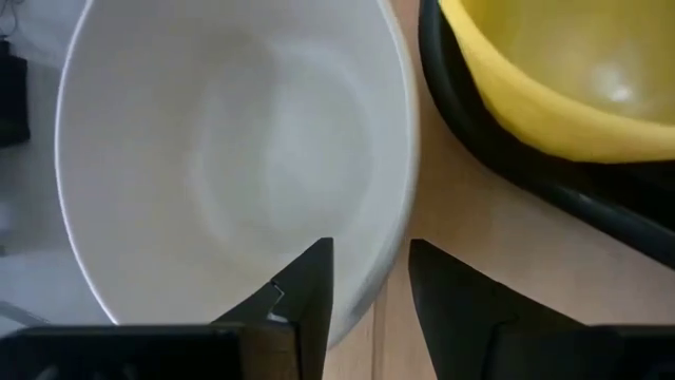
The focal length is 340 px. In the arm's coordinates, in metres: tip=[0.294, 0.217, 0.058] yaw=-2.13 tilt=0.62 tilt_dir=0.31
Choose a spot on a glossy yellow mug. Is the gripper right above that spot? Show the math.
Glossy yellow mug: at (571, 58)
Where the gripper would land: (427, 236)
Offset right in the image ≈ 0.062 m
Offset up in the image ≈ 0.075 m
Image right, in the arm's axes = (cos(yaw), sin(yaw)) = (cos(-2.13), sin(-2.13)) = (-0.531, -0.848)
Image up, in the arm's axes = (-sin(yaw), cos(yaw)) = (0.848, -0.531)
Move = offset right × image right + offset up × image up = 0.062 × (-0.531, -0.848) + 0.075 × (0.848, -0.531) = (0.031, -0.092) m
Target = tip + move = (0.294, 0.217) + (0.031, -0.092) = (0.325, 0.125) m
Distance to move = √(0.031² + (-0.092)²) = 0.097 m
Lined up (within 0.02 m)? 0.097 ≥ 0.02, so no
